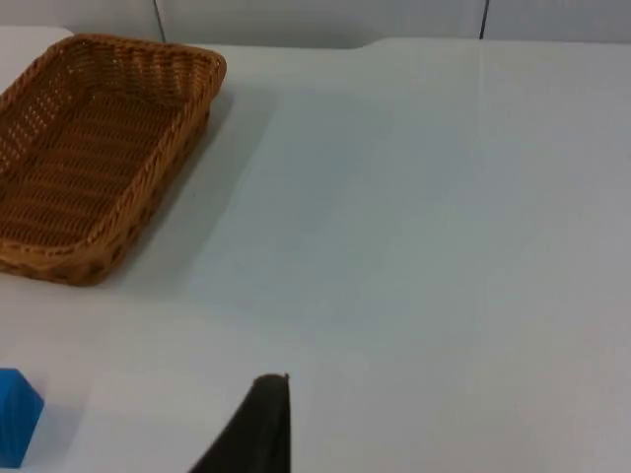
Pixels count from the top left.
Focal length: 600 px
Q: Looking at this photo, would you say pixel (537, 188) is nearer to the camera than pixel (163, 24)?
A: yes
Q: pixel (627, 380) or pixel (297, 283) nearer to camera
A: pixel (627, 380)
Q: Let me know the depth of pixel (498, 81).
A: 0.665 m
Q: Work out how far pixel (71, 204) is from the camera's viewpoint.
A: 0.552 m
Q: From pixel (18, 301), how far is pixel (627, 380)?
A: 0.467 m
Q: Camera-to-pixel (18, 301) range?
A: 0.494 m
